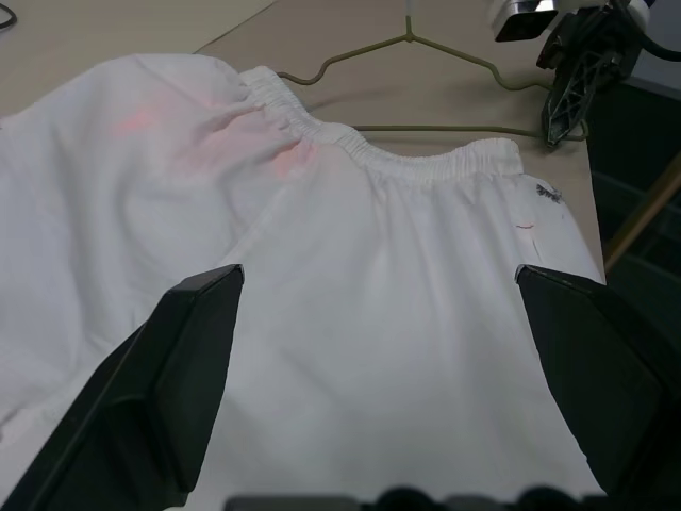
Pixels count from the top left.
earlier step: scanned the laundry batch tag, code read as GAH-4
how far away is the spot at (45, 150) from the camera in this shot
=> Approximately 11.0 inches.
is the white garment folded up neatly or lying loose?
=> it's lying loose with some soft wrinkles.
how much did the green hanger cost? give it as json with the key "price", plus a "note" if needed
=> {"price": null, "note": "can't tell the price from a photo"}
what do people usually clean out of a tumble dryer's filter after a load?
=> lint
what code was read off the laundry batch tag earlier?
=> the batch tag code was GAH-4.
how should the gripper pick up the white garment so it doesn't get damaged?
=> pinch the cloth gently, don't yank
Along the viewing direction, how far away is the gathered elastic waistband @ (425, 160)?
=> Approximately 11.7 inches.
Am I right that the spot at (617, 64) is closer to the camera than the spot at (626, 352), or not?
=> No.
